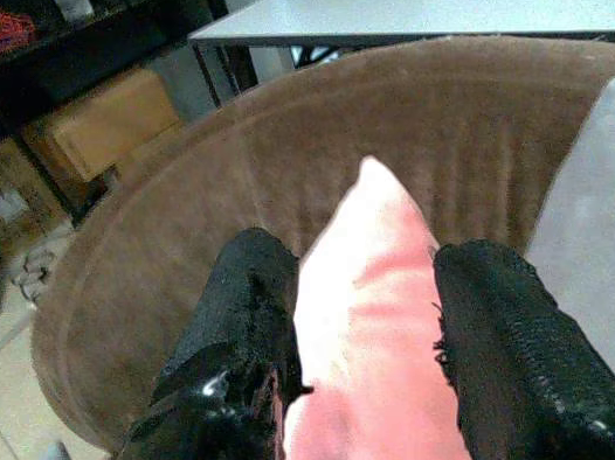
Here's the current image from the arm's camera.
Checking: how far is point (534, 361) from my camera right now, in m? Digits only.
0.060
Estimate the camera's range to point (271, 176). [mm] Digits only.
542
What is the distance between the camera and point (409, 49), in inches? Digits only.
20.0
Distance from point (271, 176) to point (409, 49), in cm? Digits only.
20.8
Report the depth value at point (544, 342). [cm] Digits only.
6.2
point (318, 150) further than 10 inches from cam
yes
